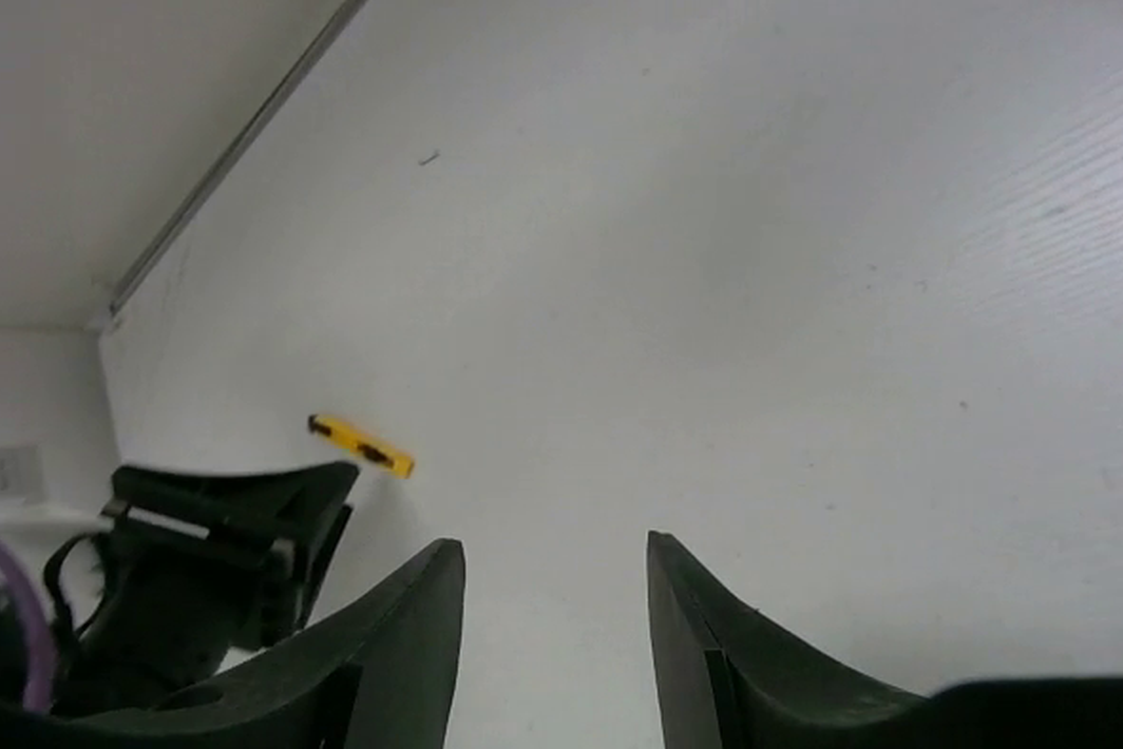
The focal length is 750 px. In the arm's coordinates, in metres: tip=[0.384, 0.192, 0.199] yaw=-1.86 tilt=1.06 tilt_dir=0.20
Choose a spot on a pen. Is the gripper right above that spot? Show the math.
Pen: at (360, 445)
Spot straight below the gripper: (867, 504)
Offset right in the image ≈ -0.309 m
Offset up in the image ≈ 0.028 m
Image right, in the arm's axes = (cos(yaw), sin(yaw)) = (cos(-1.86), sin(-1.86)) = (-0.285, -0.958)
Image up, in the arm's axes = (-sin(yaw), cos(yaw)) = (0.958, -0.285)
Move = offset right * image right + offset up * image up = -0.309 * (-0.285, -0.958) + 0.028 * (0.958, -0.285) = (0.115, 0.288) m
New position = tip + move = (0.384, 0.192) + (0.115, 0.288) = (0.499, 0.480) m
Length of the move = sqrt(0.115^2 + 0.288^2) = 0.310 m
Lined up (within 0.02 m)? 0.310 >= 0.02, so no
